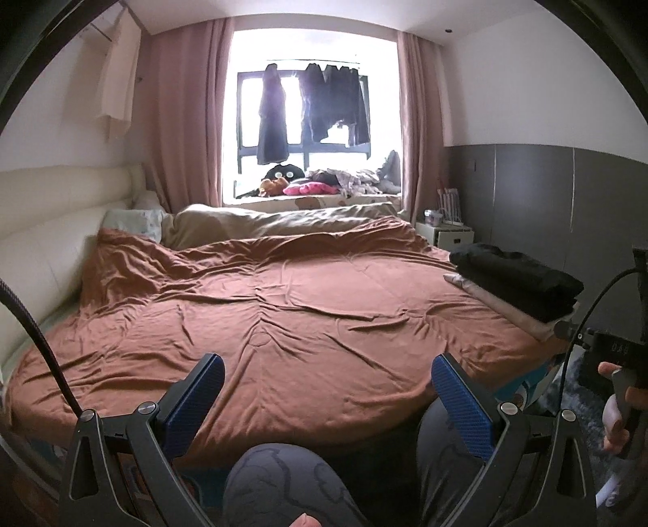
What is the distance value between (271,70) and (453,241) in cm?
218.5

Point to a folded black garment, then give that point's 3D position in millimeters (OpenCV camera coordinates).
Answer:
(519, 280), at (489, 1, 493)

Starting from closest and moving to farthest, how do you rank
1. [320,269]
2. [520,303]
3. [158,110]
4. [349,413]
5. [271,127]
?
1. [349,413]
2. [520,303]
3. [320,269]
4. [158,110]
5. [271,127]

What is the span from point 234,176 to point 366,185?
4.301 feet

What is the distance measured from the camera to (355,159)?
2.527 m

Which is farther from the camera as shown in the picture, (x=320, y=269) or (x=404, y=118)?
(x=404, y=118)

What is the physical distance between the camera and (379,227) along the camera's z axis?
1.208 meters

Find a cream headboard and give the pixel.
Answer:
(53, 227)

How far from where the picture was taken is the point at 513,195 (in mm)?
1314

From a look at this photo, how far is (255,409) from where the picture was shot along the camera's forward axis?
348mm

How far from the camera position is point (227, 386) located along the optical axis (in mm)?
389

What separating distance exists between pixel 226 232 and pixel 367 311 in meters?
0.944

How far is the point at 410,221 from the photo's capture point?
1.942m

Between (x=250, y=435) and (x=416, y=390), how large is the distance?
0.271 m

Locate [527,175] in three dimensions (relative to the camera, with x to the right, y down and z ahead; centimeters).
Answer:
(135.0, -69.7, 114.5)

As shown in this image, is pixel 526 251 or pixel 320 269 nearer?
pixel 320 269

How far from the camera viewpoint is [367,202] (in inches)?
78.32

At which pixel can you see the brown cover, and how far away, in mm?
[284,308], 666 mm

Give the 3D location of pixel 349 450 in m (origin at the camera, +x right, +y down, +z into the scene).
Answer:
(0.035, 0.258, 0.314)

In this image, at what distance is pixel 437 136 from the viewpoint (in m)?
1.744

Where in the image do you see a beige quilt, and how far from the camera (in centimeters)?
(284, 221), 133.7 centimeters
